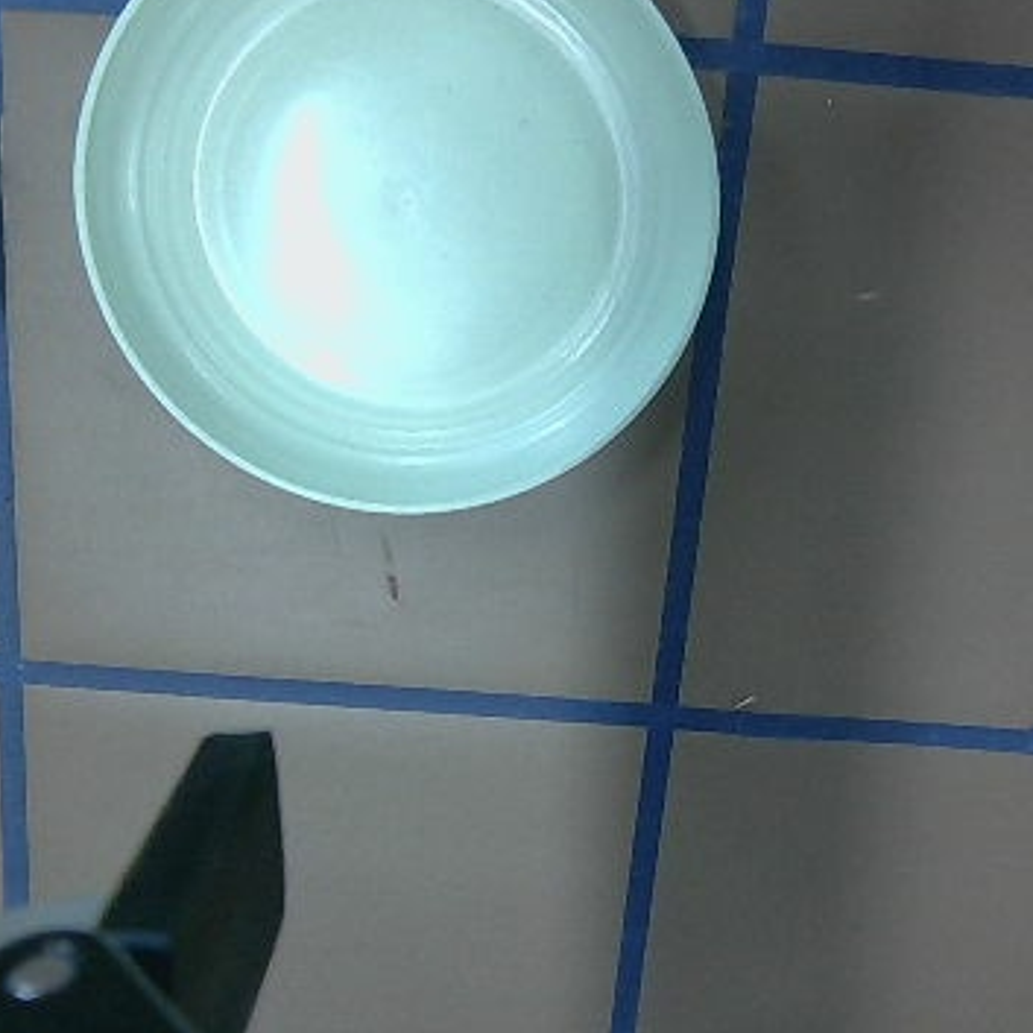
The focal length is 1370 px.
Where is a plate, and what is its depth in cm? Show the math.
Location: (396, 191)
Edge pixels: (74, 191), (718, 191)
Size in the image = 718 - 74 = 644 px
Physical size ≈ 19.7 cm
Depth = focal length × physical size / size in the image = 1370 × 19.7 / 644 = 41.9 cm
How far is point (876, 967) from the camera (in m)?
0.544
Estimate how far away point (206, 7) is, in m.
0.412
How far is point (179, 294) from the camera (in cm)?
44.1
